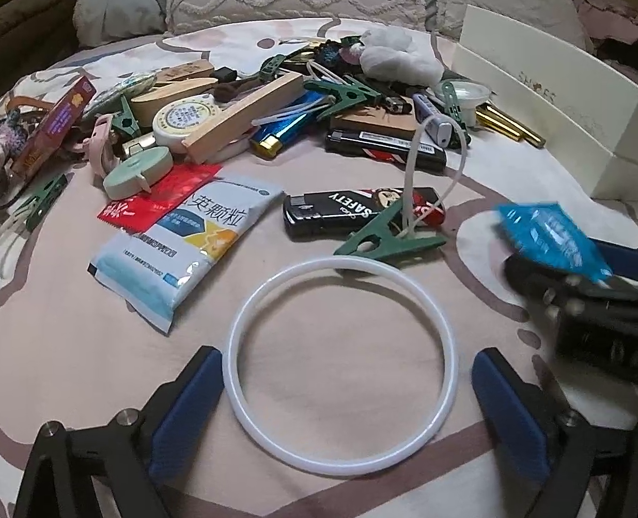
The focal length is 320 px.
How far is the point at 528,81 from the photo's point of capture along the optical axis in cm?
24.9

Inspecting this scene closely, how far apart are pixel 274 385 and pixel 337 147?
0.15m

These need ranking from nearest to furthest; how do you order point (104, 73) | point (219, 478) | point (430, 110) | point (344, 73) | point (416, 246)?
point (219, 478) < point (416, 246) < point (430, 110) < point (344, 73) < point (104, 73)

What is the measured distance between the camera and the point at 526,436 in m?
0.06

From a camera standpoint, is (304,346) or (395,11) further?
(395,11)

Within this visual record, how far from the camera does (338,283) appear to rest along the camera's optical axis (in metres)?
0.13

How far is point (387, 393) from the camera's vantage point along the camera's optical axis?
0.324 ft

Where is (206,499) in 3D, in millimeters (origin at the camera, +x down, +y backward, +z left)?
(74, -73, 37)

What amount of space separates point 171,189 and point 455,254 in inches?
6.05

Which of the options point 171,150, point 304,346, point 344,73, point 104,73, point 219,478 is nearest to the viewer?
point 219,478

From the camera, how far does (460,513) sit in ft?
0.22

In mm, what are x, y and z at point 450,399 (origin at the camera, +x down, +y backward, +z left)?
(49, -95, -44)

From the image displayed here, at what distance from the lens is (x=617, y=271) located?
0.13m

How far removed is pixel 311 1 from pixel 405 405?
0.81 m

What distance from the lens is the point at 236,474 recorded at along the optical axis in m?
0.08

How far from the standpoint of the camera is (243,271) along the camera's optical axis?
0.436 ft

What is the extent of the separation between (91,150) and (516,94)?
1.319ft

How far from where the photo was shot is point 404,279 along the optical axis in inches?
4.85

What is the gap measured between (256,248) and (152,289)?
0.05m

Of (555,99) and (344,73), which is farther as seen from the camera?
(344,73)

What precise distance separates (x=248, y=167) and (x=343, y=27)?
0.36 metres

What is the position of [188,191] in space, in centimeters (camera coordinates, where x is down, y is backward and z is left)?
(-3.7, -16.0, 7.1)
